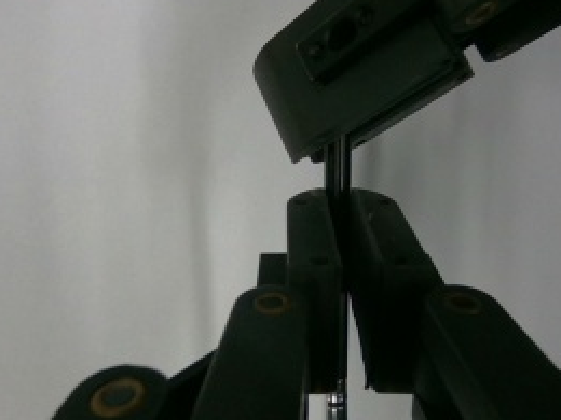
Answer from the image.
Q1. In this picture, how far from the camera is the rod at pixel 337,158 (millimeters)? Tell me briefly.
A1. Depth: 96 millimetres.

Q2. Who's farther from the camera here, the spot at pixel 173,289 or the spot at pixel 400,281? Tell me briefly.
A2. I'd go with the spot at pixel 173,289.

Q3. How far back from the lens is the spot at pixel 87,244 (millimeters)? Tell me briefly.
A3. 186 millimetres or so.

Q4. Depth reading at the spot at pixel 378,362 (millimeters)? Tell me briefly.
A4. Its depth is about 74 millimetres.

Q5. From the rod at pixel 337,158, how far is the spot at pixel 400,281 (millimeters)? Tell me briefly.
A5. approx 34 millimetres

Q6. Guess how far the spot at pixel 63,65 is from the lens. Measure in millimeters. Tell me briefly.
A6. Close to 179 millimetres.

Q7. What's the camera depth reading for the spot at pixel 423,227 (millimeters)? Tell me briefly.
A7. Maybe 190 millimetres.

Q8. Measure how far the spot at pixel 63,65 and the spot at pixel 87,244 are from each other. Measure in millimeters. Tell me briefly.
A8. About 69 millimetres, straight-line.

